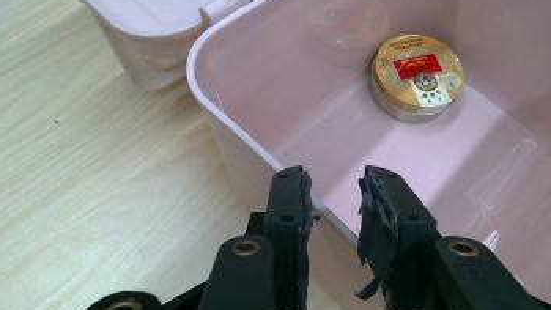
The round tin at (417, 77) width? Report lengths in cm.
7 cm
